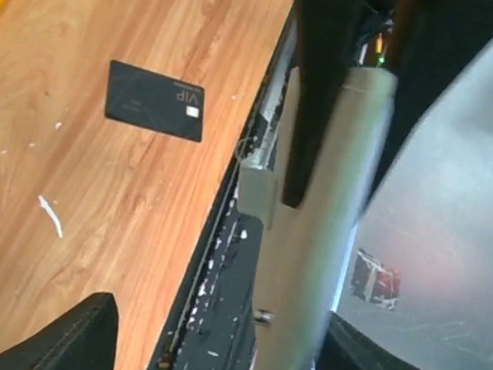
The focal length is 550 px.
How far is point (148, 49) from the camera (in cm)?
46.2
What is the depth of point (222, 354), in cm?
43.0
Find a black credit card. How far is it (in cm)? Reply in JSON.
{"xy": [153, 100], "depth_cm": 45.2}
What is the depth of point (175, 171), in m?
0.448
